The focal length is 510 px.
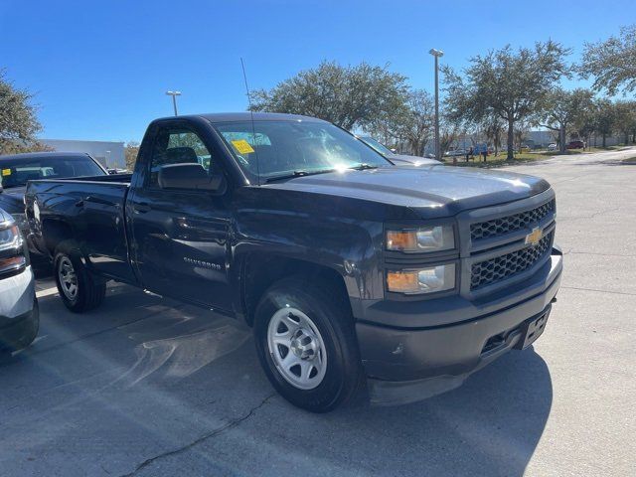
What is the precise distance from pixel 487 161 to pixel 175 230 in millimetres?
43643

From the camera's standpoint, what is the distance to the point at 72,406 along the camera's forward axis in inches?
137

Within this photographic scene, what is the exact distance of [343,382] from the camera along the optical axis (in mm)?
2947

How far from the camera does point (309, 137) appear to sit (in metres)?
4.25

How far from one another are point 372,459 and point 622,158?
40.5 m

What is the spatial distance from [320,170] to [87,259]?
275 cm

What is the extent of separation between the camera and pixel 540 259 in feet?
11.0

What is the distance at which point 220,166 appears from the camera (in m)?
3.58

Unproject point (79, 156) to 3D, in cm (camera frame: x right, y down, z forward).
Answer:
(-418, -143, 895)

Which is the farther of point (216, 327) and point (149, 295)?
point (149, 295)

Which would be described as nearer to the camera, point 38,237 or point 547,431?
point 547,431

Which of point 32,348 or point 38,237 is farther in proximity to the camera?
point 38,237

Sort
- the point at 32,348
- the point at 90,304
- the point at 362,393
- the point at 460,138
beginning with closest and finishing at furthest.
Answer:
the point at 362,393 → the point at 32,348 → the point at 90,304 → the point at 460,138

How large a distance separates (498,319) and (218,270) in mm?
1874

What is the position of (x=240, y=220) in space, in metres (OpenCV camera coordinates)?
(-0.50, -0.12, 3.32)

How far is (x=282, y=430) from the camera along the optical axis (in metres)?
3.07

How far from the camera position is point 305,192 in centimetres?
303

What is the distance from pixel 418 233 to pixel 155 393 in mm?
2254

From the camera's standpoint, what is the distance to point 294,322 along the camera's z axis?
10.4ft

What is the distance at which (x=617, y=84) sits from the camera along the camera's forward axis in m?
33.9

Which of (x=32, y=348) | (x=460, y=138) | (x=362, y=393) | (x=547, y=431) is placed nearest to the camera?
(x=547, y=431)

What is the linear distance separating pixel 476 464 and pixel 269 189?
1.94 meters

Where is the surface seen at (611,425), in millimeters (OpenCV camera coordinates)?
(1686, 1076, 2939)
